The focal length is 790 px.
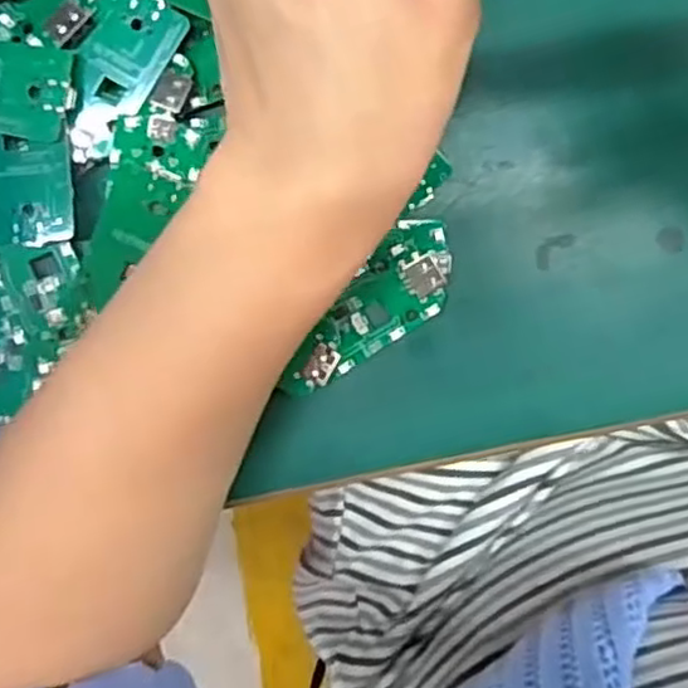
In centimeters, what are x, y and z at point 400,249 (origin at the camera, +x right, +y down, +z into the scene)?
(2.1, -3.5, 27.9)

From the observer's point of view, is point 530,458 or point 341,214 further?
point 530,458

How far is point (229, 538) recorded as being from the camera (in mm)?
1095

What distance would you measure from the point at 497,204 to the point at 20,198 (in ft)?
0.76

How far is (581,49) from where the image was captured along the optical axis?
14.81 inches

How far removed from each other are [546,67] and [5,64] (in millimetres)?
252

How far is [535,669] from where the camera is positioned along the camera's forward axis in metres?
0.27

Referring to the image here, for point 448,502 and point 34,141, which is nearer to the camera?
point 34,141

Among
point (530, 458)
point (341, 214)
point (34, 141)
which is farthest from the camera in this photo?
point (530, 458)

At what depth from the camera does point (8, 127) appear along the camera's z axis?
0.901 feet

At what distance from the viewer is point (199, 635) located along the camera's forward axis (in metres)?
1.06

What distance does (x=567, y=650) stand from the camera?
0.27m

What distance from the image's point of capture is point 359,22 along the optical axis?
162mm

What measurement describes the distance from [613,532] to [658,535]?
22 millimetres

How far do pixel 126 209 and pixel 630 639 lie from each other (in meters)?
0.22

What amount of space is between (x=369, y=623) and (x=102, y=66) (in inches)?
11.70

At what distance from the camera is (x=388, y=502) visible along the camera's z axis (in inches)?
16.00

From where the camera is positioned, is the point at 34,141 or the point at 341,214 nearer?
the point at 341,214

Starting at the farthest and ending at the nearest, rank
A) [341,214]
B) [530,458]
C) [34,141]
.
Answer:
[530,458]
[34,141]
[341,214]

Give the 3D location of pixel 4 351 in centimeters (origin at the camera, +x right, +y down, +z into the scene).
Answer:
(-12.1, 0.0, 30.1)

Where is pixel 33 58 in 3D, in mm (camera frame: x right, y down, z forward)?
(-107, -99, 266)

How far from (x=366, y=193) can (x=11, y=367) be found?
0.17 m

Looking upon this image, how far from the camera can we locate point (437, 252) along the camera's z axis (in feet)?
0.93
